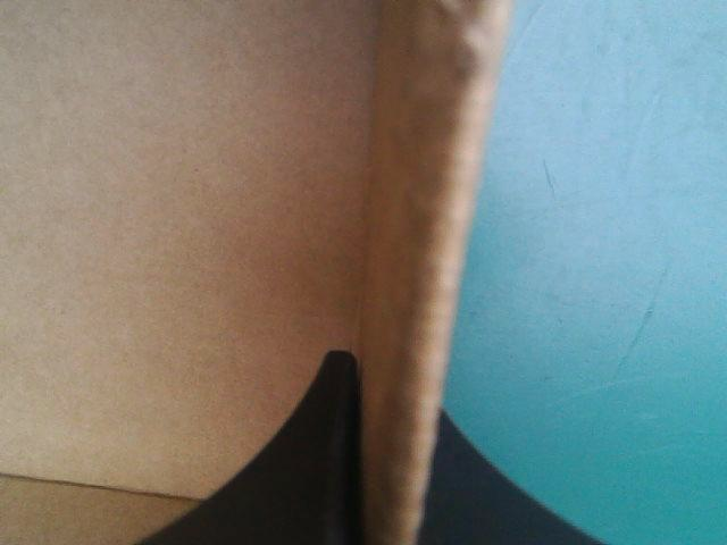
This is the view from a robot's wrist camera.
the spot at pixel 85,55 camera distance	157mm
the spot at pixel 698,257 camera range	172mm
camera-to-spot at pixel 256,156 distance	161mm
